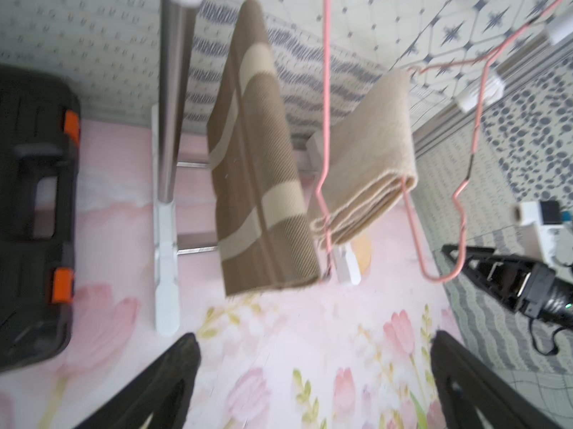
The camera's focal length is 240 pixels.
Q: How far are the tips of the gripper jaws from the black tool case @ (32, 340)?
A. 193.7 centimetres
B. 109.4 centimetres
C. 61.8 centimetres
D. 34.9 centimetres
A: D.
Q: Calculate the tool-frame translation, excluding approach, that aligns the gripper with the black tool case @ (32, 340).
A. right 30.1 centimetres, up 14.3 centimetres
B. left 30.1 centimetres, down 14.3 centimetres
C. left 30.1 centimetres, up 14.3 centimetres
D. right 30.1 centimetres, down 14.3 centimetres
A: B.
